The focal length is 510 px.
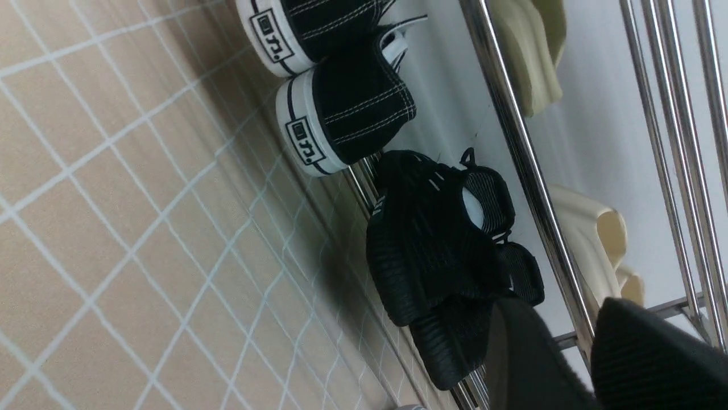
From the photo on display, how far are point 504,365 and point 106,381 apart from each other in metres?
0.211

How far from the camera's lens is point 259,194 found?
45.6 cm

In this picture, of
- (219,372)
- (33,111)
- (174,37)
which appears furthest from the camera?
(174,37)

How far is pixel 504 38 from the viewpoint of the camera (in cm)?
43.8

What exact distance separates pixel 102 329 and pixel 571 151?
667 mm

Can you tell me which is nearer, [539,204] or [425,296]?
[425,296]

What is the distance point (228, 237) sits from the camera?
15.18 inches

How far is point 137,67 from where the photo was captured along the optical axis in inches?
13.84

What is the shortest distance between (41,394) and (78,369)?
21 millimetres

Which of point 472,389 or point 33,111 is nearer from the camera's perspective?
point 33,111

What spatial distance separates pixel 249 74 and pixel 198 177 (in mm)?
192

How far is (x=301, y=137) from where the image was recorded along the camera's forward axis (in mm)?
342

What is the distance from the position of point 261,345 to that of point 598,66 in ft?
1.881

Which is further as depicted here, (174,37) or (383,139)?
(174,37)

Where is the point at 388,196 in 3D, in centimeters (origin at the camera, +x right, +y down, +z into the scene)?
(1.9, -1.4, 47.7)

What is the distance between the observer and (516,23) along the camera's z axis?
0.425 meters

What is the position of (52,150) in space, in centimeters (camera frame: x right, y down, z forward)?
(-15.8, -3.1, 25.8)

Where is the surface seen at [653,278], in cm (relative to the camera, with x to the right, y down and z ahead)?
(45.1, 10.5, 81.6)

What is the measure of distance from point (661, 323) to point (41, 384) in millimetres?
223

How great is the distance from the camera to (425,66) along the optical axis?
67.1 cm

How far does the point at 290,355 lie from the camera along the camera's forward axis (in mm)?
407

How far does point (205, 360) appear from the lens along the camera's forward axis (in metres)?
0.310

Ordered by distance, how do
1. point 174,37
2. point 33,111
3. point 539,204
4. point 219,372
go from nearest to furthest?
point 33,111, point 219,372, point 174,37, point 539,204
